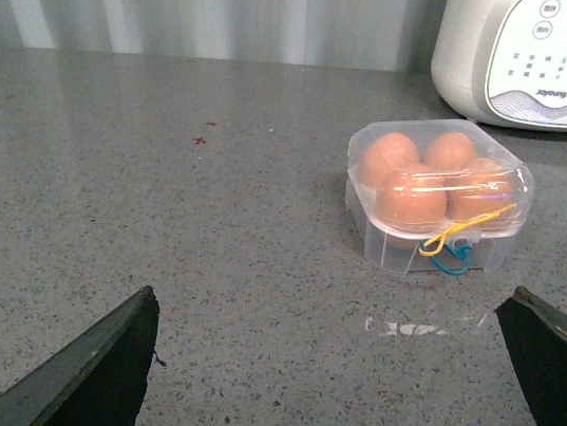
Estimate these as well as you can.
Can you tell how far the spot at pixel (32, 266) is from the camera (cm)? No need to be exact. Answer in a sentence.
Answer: The spot at pixel (32, 266) has a depth from the camera of 25 centimeters.
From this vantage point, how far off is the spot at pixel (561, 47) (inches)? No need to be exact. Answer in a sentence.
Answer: Looking through the camera, the spot at pixel (561, 47) is about 16 inches away.
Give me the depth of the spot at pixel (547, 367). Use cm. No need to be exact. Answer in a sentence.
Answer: From the viewpoint of this photo, the spot at pixel (547, 367) is 8 centimeters away.
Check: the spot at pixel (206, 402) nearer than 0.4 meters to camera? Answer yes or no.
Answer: Yes.
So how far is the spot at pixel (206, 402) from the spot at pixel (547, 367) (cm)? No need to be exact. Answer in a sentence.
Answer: A string stretched from the spot at pixel (206, 402) to the spot at pixel (547, 367) would measure 14 centimeters.
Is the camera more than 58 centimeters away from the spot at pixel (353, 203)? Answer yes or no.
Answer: No.
